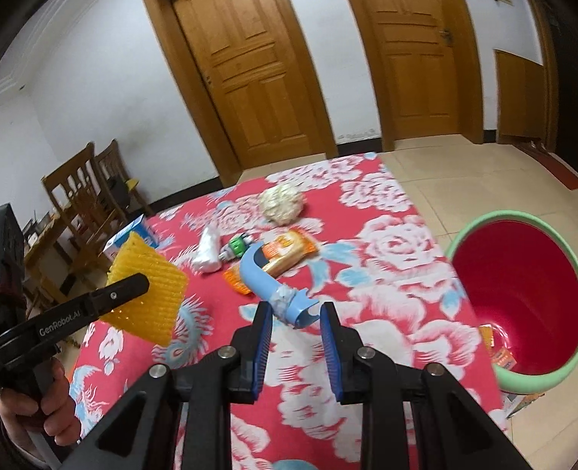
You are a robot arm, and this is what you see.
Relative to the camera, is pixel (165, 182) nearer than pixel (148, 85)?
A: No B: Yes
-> A
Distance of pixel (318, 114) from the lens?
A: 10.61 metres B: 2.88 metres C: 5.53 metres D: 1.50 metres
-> D
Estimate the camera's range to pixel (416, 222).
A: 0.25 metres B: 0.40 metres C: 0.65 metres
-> A
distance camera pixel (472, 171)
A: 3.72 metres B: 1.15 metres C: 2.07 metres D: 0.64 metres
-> B
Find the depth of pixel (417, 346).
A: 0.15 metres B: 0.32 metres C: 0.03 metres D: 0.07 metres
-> A
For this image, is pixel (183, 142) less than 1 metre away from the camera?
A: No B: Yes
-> A
